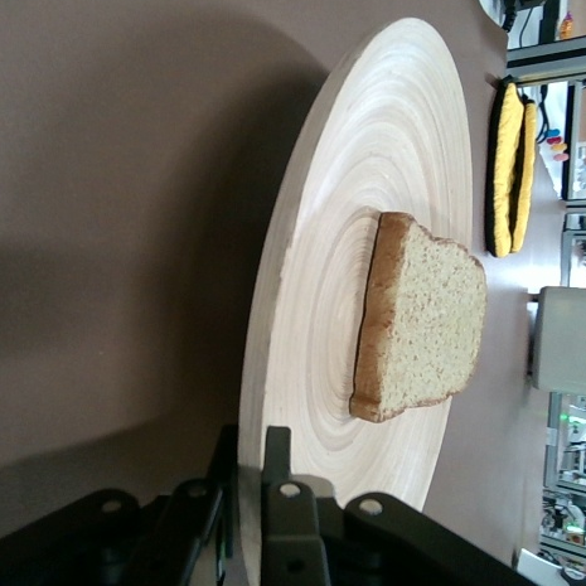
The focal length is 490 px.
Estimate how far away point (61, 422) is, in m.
0.147
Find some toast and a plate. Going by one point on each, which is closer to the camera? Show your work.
Toast: pixel (420, 315), depth ≈ 28.1 cm
Plate: pixel (382, 132), depth ≈ 23.3 cm
Depths: 23.3 < 28.1
Answer: plate
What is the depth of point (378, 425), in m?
0.283
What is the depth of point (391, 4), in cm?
34.3
